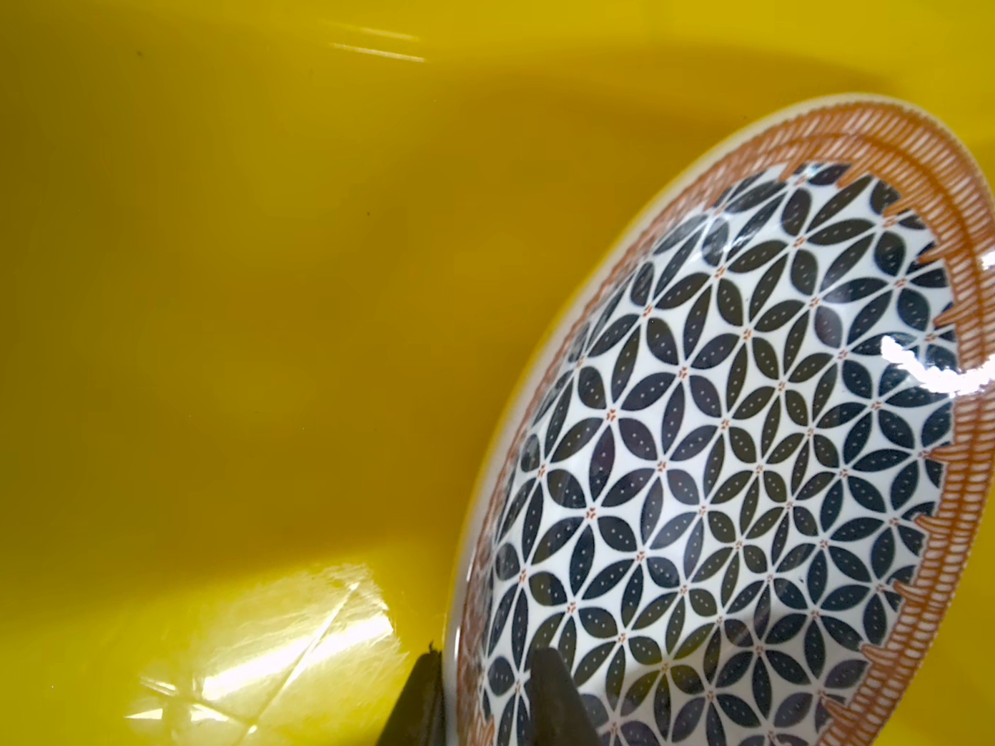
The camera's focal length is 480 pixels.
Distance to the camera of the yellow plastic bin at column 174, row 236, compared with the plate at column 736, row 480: closer.
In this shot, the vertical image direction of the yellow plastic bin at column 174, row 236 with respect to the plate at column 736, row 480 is up.
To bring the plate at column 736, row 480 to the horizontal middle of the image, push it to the left.
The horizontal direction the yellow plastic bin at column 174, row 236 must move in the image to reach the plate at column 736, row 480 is right.
